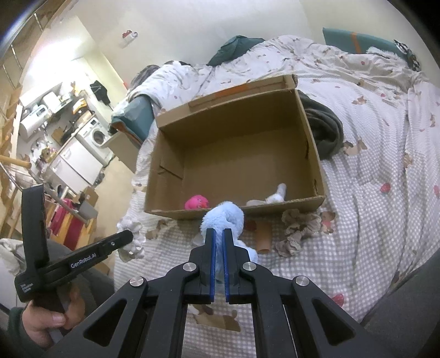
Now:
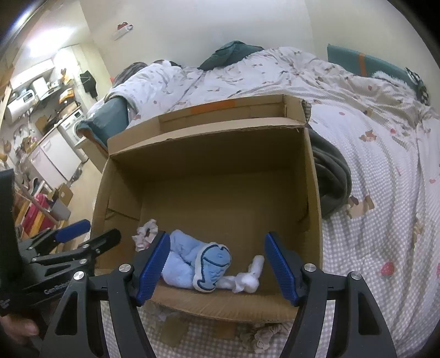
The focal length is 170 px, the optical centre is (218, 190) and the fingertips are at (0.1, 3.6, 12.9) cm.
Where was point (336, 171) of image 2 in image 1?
[328, 121]
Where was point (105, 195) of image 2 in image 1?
[158, 155]
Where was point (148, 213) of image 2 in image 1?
[189, 172]
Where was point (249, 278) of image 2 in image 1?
[277, 195]
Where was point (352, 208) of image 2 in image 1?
[348, 149]
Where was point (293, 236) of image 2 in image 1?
[304, 169]
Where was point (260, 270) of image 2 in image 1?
[284, 192]
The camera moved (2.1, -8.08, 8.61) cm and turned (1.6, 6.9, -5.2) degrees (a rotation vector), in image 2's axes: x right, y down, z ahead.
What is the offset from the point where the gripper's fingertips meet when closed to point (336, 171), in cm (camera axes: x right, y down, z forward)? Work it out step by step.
In image 1: (328, 121)
Lens distortion: too large to triangulate
Depth by eye ~ 19.9 cm
Right of the camera ~ 16.9 cm
Down from the camera ~ -2.7 cm
From the fingertips = (right, down, depth) - fingertips = (16.9, -2.7, 19.9) - (0.1, 3.6, 12.9) = (16.8, -6.3, 7.0) cm
Between the fingers? no
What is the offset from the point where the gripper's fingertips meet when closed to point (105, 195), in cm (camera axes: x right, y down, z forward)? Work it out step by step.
In image 1: (158, 155)
Lens distortion: too large to triangulate
Depth by eye ~ 21.8 cm
Right of the camera ~ -17.4 cm
Down from the camera ~ 0.7 cm
From the fingertips = (right, down, depth) - fingertips = (-17.4, 0.7, 21.8) - (0.1, 3.6, 12.9) = (-17.5, -2.9, 8.9) cm
Between the fingers? no
